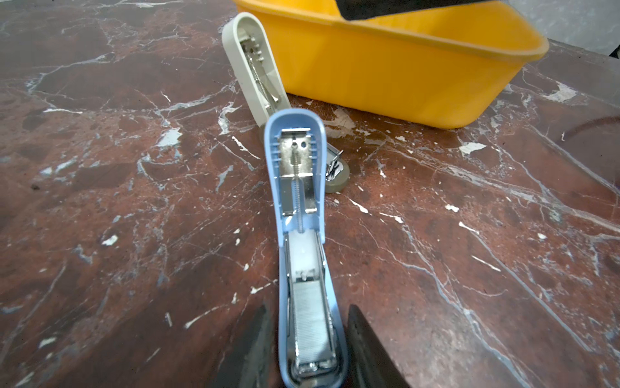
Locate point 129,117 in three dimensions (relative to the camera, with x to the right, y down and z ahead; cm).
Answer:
(-14.2, -5.5, 17.2)

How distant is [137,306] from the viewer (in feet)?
0.325

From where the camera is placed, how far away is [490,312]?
11.0 cm

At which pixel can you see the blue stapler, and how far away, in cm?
[294, 157], 10.1 cm

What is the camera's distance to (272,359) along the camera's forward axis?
9.2 cm

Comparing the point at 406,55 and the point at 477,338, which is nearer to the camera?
the point at 477,338

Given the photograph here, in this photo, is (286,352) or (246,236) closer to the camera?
(286,352)

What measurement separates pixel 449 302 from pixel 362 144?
114 mm

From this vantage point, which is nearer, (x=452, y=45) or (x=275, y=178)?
(x=275, y=178)

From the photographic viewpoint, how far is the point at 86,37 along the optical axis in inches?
9.54

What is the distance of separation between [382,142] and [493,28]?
6.09 inches

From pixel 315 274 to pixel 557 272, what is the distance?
0.472 ft

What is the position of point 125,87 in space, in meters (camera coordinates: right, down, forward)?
(-0.164, -0.088, 0.195)

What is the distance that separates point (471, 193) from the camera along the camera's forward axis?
0.510 feet

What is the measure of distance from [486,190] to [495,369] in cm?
10.7

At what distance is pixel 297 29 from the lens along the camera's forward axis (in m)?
0.153

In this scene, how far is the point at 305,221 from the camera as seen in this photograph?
10.7 cm

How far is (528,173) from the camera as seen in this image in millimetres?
172

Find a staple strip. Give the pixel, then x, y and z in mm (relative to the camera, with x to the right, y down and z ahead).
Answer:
(312, 319), at (1, 48, 88)
